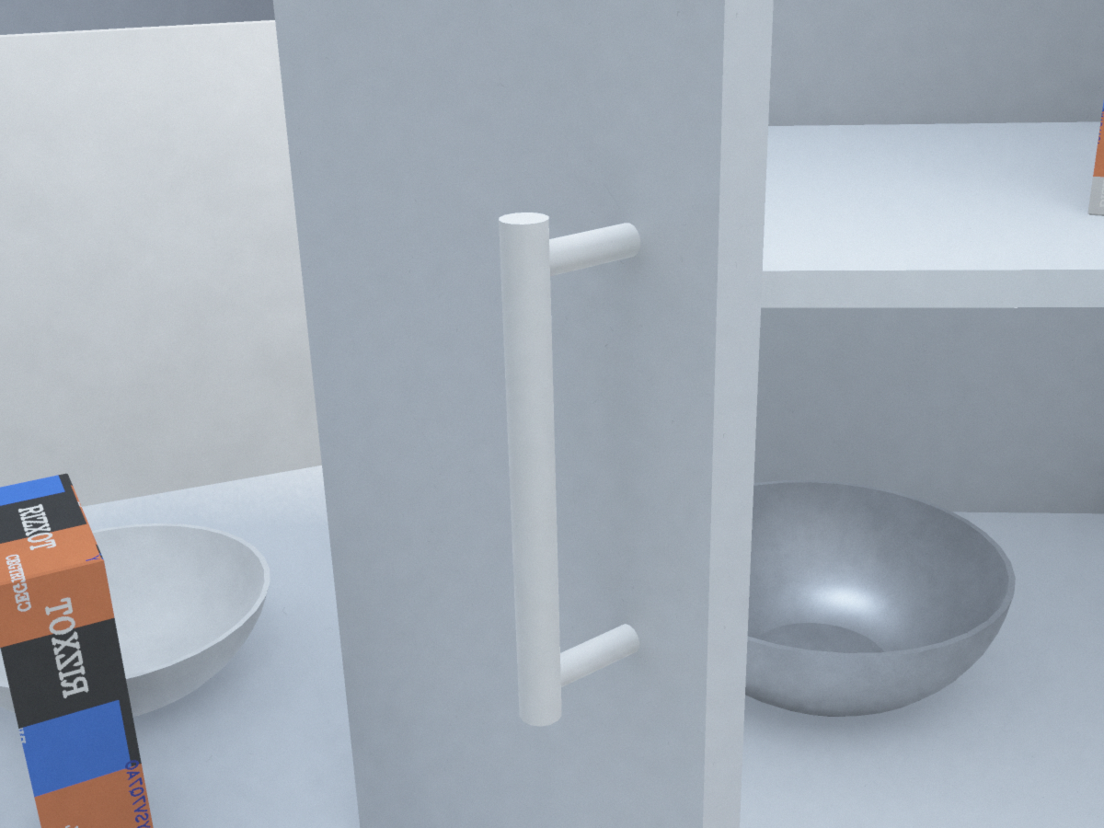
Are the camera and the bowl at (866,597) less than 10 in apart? no
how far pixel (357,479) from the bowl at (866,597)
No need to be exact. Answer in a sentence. The distance of pixel (357,479) from the bowl at (866,597) is about 14 in.
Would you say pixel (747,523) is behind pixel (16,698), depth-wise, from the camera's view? no
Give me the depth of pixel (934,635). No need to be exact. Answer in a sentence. The camera's distance to pixel (934,635) comes out to 25 in.
